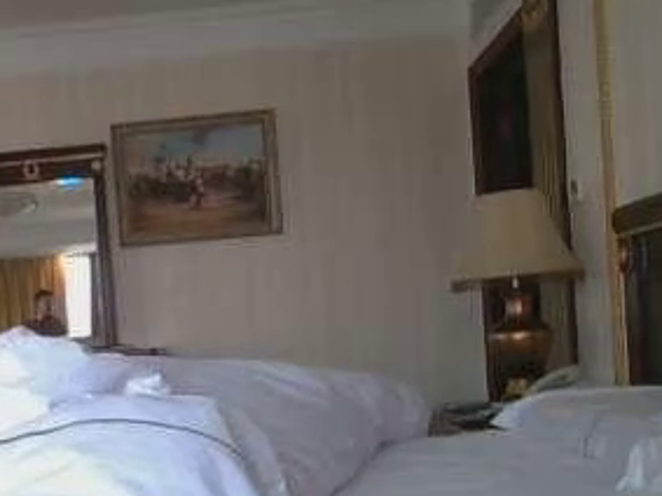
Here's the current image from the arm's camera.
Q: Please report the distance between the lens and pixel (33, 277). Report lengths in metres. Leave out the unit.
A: 4.318
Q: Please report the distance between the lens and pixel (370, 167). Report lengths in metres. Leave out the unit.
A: 4.576
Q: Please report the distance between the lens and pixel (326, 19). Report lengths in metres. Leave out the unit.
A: 4.619
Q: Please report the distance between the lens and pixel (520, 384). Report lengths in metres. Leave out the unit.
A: 3.258
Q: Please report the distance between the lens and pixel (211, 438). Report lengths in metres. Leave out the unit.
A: 1.084
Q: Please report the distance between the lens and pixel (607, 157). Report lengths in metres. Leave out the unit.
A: 3.094
